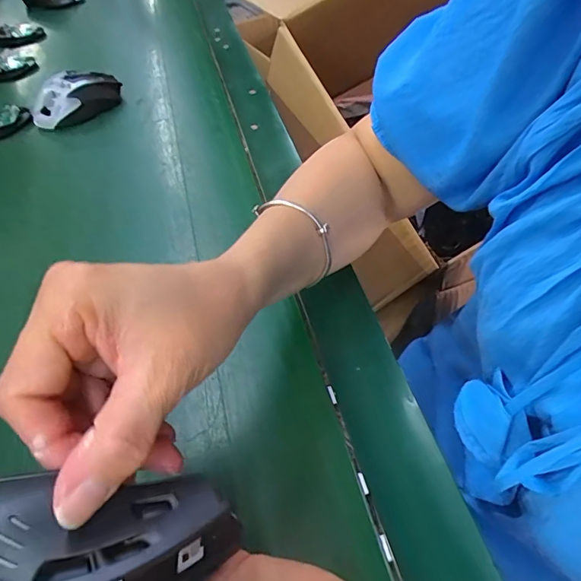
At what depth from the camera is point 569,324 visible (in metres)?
0.198

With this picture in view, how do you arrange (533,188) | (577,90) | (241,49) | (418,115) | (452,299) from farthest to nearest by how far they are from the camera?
(241,49)
(452,299)
(418,115)
(533,188)
(577,90)

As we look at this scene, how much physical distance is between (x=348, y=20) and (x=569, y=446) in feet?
1.788

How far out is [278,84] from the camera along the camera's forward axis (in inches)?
22.95

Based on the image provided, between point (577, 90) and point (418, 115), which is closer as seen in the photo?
point (577, 90)

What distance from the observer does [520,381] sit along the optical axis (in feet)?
0.786

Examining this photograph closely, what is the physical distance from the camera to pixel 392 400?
293mm

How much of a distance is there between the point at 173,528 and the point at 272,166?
1.251 ft

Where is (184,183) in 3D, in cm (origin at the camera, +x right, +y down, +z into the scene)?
(-10.9, -11.0, 45.8)

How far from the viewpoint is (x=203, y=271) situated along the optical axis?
189 millimetres

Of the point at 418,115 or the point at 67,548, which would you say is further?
the point at 418,115

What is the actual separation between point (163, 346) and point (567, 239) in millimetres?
179

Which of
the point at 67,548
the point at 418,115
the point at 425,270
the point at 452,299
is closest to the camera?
the point at 67,548

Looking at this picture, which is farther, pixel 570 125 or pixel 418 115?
pixel 418 115

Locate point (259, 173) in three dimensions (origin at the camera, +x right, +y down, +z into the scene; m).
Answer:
(-0.032, -0.121, 0.459)

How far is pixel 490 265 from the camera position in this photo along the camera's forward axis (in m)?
0.245

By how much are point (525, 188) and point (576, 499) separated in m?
0.147

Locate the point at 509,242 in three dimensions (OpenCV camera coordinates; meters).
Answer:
(0.113, -0.024, 0.228)

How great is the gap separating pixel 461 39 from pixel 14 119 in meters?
0.527

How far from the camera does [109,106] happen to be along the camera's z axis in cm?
55.4

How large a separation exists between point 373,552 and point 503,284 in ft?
0.646

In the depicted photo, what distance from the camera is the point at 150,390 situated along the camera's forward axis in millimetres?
157

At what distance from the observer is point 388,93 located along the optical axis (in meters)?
0.273
